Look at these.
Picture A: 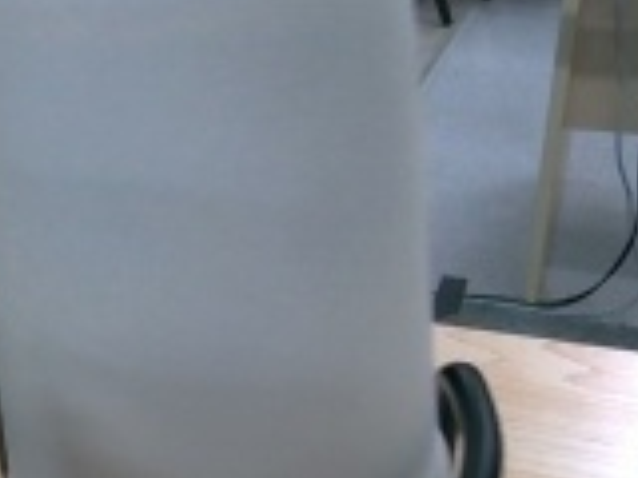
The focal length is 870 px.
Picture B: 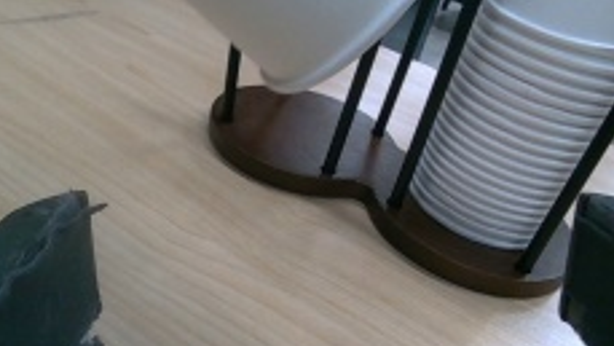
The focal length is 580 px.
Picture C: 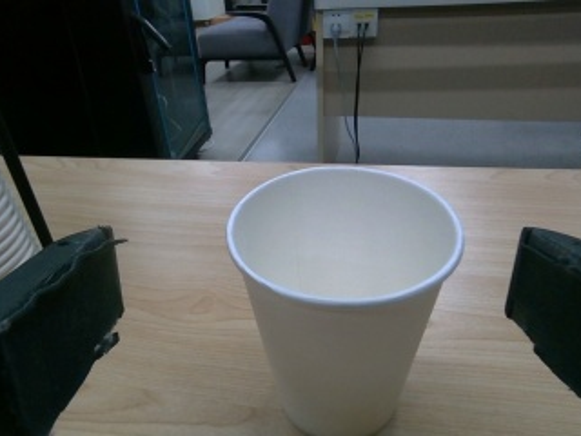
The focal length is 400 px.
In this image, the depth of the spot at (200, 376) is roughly 18.5 cm.
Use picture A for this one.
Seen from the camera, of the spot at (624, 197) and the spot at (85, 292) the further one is the spot at (624, 197).
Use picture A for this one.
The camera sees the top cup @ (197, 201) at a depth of 9.2 cm.
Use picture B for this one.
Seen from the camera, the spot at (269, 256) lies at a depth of 24.5 cm.
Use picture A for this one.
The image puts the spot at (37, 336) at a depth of 9.1 cm.
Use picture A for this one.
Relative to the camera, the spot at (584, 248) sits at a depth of 178.5 cm.
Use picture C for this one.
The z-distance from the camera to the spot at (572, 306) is 7.2 cm.
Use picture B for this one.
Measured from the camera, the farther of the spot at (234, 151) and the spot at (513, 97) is the spot at (234, 151).
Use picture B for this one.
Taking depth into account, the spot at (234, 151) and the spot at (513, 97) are 13.4 cm apart.
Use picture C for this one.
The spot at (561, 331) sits 7.5 cm from the camera.
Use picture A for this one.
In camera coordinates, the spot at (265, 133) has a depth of 9.3 cm.
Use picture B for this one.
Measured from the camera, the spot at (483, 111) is 25.1 cm away.
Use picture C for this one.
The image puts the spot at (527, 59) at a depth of 120.2 cm.
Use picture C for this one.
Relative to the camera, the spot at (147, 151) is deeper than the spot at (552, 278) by 137.8 cm.
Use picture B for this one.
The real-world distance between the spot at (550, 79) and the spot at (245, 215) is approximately 14.0 cm.
